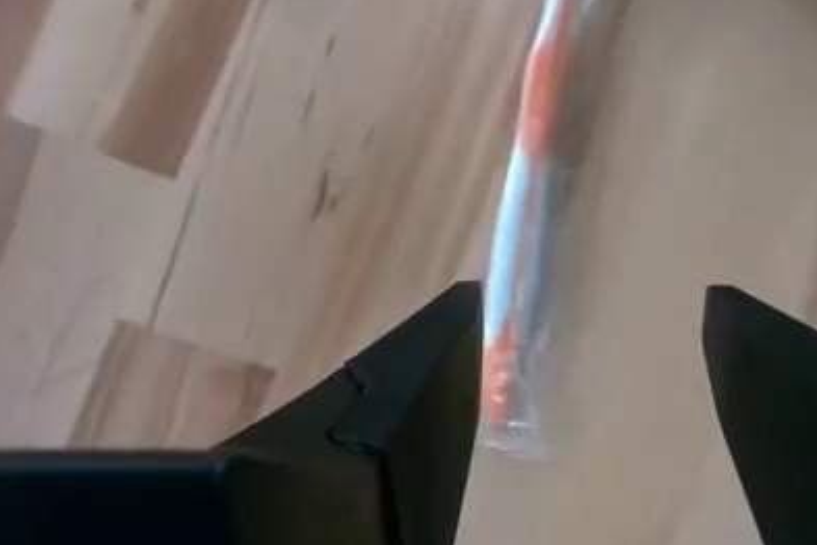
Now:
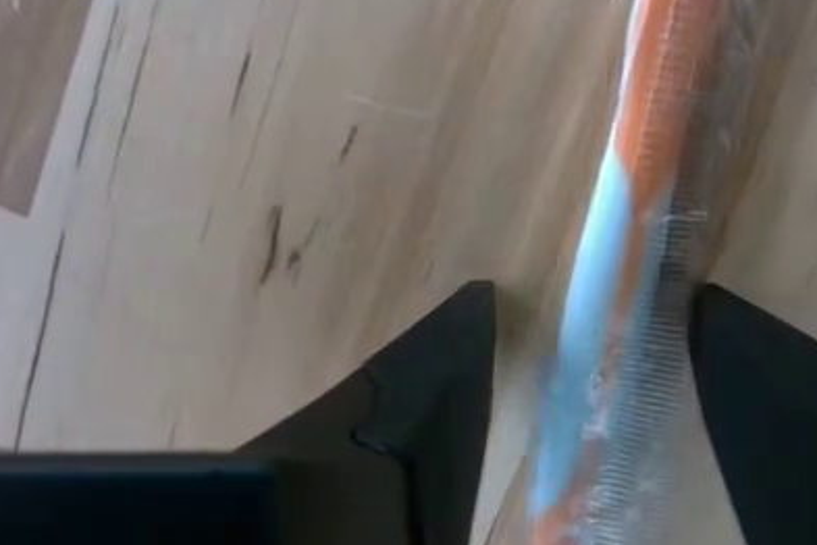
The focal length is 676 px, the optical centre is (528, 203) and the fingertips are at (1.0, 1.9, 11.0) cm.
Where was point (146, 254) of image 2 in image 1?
[244, 201]
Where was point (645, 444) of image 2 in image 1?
[540, 306]
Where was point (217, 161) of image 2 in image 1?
[292, 149]
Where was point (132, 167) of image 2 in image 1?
[242, 151]
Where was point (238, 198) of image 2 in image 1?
[302, 170]
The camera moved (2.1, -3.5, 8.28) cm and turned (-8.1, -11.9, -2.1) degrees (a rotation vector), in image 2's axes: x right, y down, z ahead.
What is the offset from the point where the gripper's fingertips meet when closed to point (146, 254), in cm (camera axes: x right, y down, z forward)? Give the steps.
Same point in image 1: (244, 201)
Lens distortion: small
Without the rotation = (244, 201) rotated by (8.1, 11.9, 2.1) degrees = (398, 100)
Shift in x = 398 - 146 = 252 px
Pixels from centre = 398 - 528 = -130 px
Depth = (focal length * move right - pixels from centre * move ahead) / shift = (676 * 2.1 - (-130) * 8.28) / 252 = (1419.6 - (-1076.4)) / 252 = 2496 / 252 = 9.9 cm
Right of the camera = (x - centre x) * depth / focal length = (146 - 528) * 9.9 / 676 = -5.6 cm
Down from the camera = (y - centre y) * depth / focal length = (254 - 203) * 9.9 / 676 = 0.7 cm
Offset = (right, down, depth) - fingertips = (-5.6, 0.7, 9.9) - (1.0, 1.9, 11.0) = (-6.6, -1.2, -1.1) cm
If I closed now, would that point be between the fingertips? no
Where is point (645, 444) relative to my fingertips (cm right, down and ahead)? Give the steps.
Same point in image 1: (540, 306)
Lens distortion: small
Without the rotation = (540, 306) rotated by (8.1, 11.9, 2.1) degrees = (680, 214)
Shift in y = 214 - 444 = -230 px
Pixels from centre = 214 - 203 = 11 px
Depth = (focal length * move down - pixels from centre * move ahead) / shift = (676 * (-3.5) - 11 * 8.28) / (-230) = (-2366 - 91.08) / (-230) = -2457.08 / (-230) = 10.7 cm
Right of the camera = (x - centre x) * depth / focal length = (645 - 528) * 10.7 / 676 = 1.9 cm
Down from the camera = (y - centre y) * depth / focal length = (444 - 203) * 10.7 / 676 = 3.8 cm
Offset = (right, down, depth) - fingertips = (1.9, 3.8, 10.7) - (1.0, 1.9, 11.0) = (0.9, 1.9, -0.3) cm
If I closed now, would that point be between the fingertips? maybe
